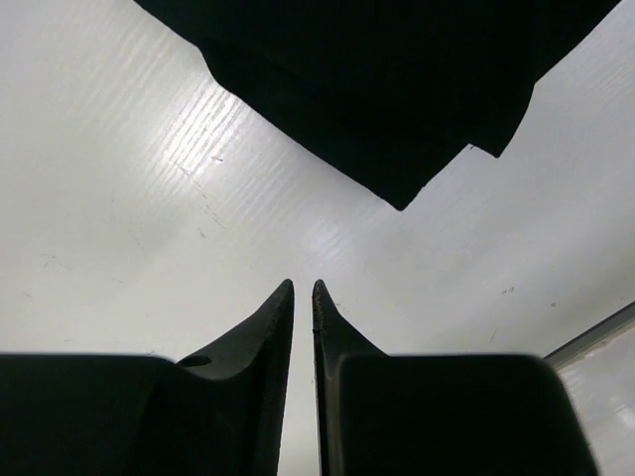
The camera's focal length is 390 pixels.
How far away does the spot at pixel (226, 301) sit from the point where this was shot in metres? Round it.
0.27 m
quick check: the spot at pixel (128, 92) or the spot at pixel (516, 339) closer to cam?
The spot at pixel (128, 92)
Which one is farther, camera-wise: the spot at pixel (124, 210) or the spot at pixel (172, 100)?
The spot at pixel (124, 210)
How far are the spot at pixel (226, 301) and the spot at pixel (282, 117) from each other in metres? Round it.
0.13 m
What's the range from the camera to the spot at pixel (541, 54) in metres? Round it.
0.19 m
Estimate depth: the spot at pixel (282, 117). Use metres. Round it.
0.20 m
